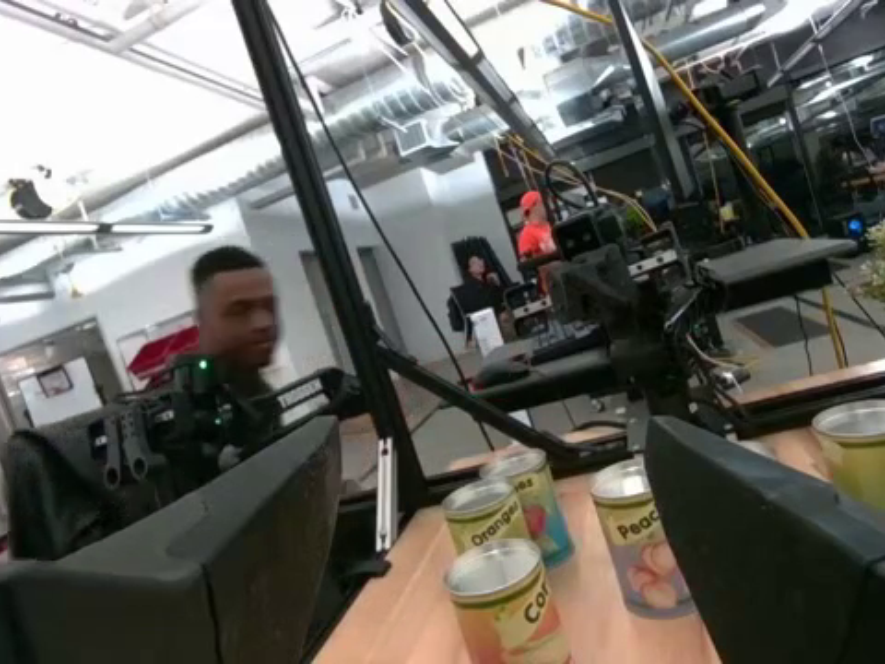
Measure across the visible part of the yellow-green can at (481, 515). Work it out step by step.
Physical size ≈ 6.3 cm
Opposite edges: (448, 524), (520, 506)
Size in pixels = √((520 - 448)² + (524 - 506)²) = 74 px
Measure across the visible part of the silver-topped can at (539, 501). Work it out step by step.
Physical size ≈ 10.4 cm
Opposite edges: (507, 457), (572, 546)
Size in pixels = √((572 - 507)² + (546 - 457)²) = 110 px
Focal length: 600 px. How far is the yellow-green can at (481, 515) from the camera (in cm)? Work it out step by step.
Depth = focal length × physical size / size in pixels = 600 × 6.3 / 74 = 51.1 cm
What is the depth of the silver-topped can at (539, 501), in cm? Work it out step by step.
Depth = focal length × physical size / size in pixels = 600 × 10.4 / 110 = 56.7 cm
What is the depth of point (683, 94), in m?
1.23
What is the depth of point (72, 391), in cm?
471.0
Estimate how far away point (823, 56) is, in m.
4.43
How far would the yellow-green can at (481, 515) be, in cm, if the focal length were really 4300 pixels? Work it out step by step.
Depth = focal length × physical size / size in pixels = 4300 × 6.3 / 74 = 366.1 cm
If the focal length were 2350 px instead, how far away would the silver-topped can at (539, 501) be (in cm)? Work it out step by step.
Depth = focal length × physical size / size in pixels = 2350 × 10.4 / 110 = 222.2 cm
